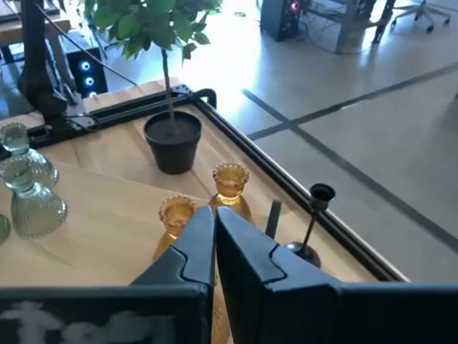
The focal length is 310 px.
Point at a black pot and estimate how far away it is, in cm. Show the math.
Position in the image: (174, 143)
Edges: (148, 142), (197, 142)
Size in pixels = 197 - 148 = 49 px
Real size ≈ 9.8 cm
Depth = focal length · real size / size in pixels = 310 · 9.8 / 49 = 62.0 cm
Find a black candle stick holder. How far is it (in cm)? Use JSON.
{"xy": [322, 191], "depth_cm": 40.6}
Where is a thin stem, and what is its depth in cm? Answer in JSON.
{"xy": [167, 77], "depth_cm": 57.8}
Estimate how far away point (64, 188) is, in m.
0.453
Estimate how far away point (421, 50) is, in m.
3.209
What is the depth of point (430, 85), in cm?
267.6
